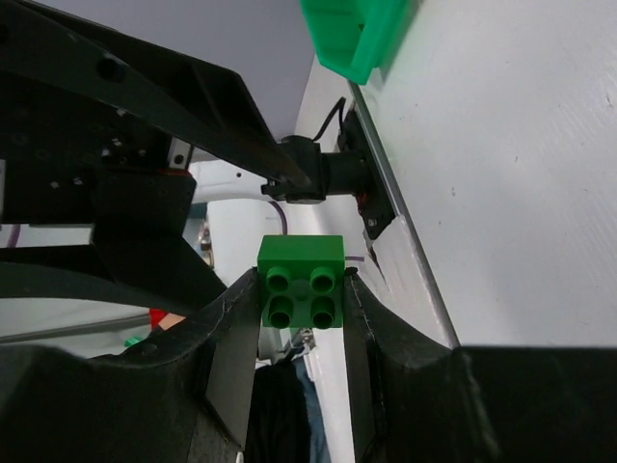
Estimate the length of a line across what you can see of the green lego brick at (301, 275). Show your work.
True span ≈ 3.5 cm
Opposite edges: (301, 235), (301, 327)
Span in the image = 327 - 235 = 92 px
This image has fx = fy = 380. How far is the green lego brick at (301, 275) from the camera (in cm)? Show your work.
Distance from the camera = focal length * true span / span in the image = 380 * 3.5 / 92 = 14.5 cm
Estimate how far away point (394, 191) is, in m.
0.494
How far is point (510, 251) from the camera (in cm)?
32.2
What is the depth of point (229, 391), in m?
0.091
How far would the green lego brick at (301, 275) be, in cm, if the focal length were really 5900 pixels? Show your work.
Distance from the camera = focal length * true span / span in the image = 5900 * 3.5 / 92 = 224.5 cm
